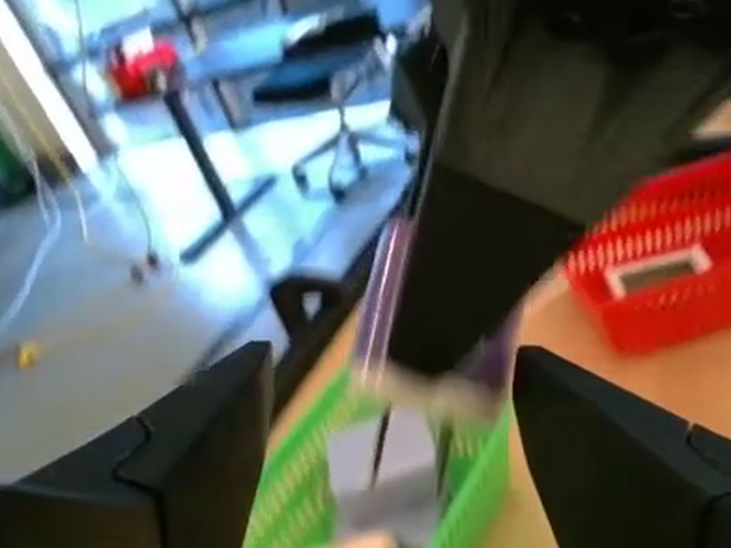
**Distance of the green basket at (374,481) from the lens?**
roughly 0.3m

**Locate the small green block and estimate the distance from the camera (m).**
no small green block visible

